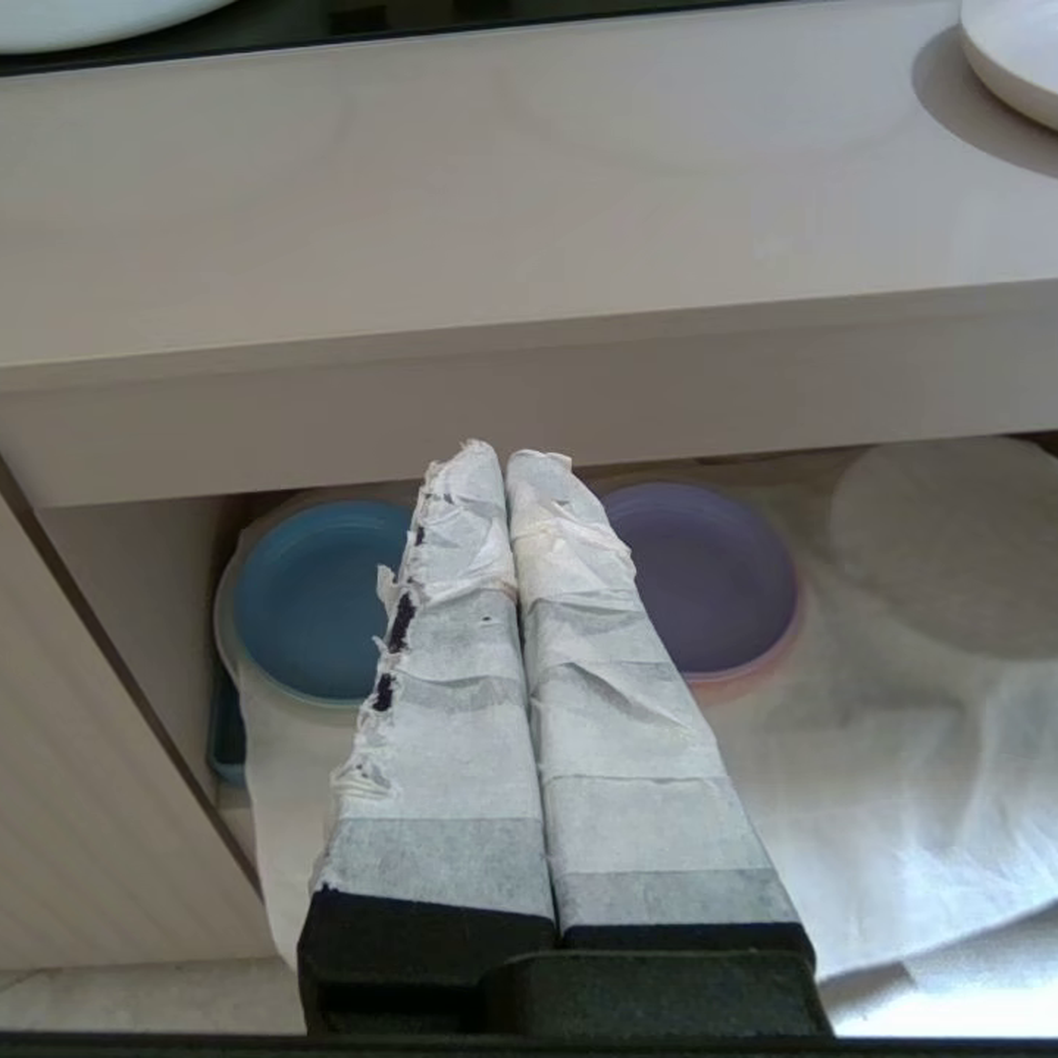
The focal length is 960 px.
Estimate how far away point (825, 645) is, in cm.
78.7
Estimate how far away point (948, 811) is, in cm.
76.7
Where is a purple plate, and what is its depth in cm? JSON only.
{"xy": [719, 589], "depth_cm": 81.0}
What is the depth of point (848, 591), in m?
0.801
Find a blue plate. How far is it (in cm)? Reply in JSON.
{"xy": [307, 607], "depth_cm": 82.8}
